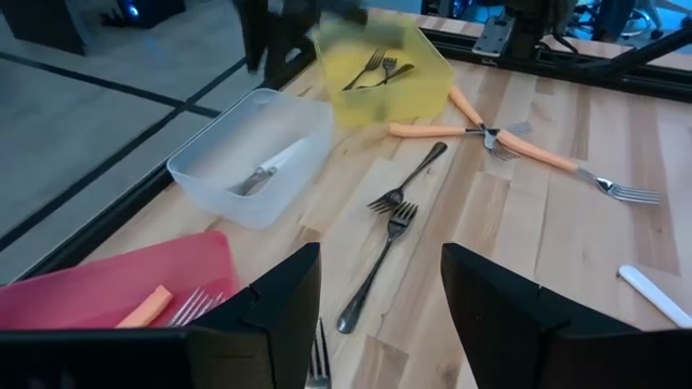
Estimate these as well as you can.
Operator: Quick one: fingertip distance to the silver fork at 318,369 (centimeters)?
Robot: Around 23.4 centimeters to the silver fork at 318,369.
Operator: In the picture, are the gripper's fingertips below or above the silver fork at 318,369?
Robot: The gripper's fingertips appear above the silver fork at 318,369 in the picture.
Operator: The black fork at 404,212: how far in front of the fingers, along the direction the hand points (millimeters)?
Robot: It's 287 millimeters.
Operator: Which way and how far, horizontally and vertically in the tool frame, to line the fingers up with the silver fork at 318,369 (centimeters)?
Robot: Move the gripper 3.8 centimeters left and 18.6 centimeters down.
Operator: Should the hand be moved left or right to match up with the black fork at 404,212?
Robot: Easy: right.
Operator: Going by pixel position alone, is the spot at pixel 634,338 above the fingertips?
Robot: No.
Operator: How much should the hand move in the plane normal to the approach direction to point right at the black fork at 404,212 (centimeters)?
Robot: Aligning the claw with the black fork at 404,212 in the gripper's own frame takes 5.4 centimeters right and 10.2 centimeters down.
